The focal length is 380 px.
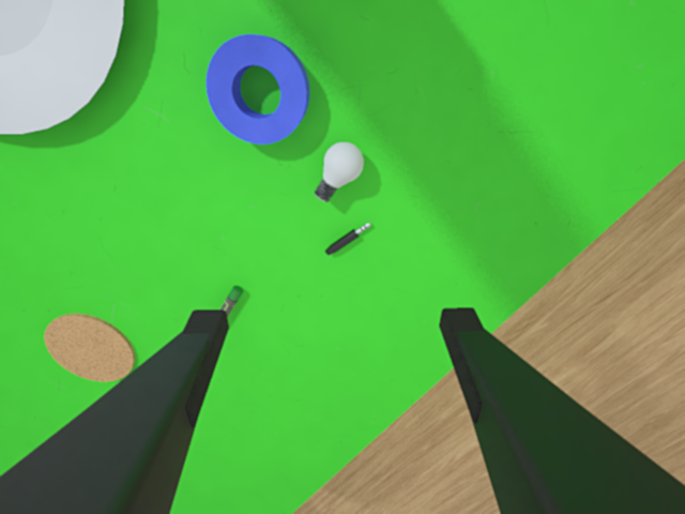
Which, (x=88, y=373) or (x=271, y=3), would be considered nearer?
(x=271, y=3)

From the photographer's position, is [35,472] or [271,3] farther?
[271,3]

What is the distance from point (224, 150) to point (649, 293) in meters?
1.237

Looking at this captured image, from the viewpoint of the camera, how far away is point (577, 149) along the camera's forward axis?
0.270 m

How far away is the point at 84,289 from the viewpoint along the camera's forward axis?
1.148 feet

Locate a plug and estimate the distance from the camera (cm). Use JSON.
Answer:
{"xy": [346, 240], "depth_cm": 30.4}

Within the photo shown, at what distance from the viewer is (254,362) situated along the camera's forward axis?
38.5 cm

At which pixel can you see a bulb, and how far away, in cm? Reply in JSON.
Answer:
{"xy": [338, 169], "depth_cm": 25.7}

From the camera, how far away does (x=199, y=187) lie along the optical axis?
0.297 meters

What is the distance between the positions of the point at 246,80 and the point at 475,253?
220 millimetres

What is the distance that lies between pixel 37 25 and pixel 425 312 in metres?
0.355

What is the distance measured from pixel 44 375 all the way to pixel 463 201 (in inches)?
18.38

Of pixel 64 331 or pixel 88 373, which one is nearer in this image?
pixel 64 331

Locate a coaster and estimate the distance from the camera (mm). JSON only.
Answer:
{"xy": [90, 347], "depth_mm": 379}

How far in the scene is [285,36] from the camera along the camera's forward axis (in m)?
0.244

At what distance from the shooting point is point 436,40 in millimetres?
241

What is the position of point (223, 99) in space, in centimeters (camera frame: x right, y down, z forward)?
(-7.8, -10.4, 24.6)

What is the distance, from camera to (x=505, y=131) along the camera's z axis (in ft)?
0.873

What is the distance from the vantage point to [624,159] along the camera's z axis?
0.891ft

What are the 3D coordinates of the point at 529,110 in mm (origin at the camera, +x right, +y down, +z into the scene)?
(129, -101, 259)
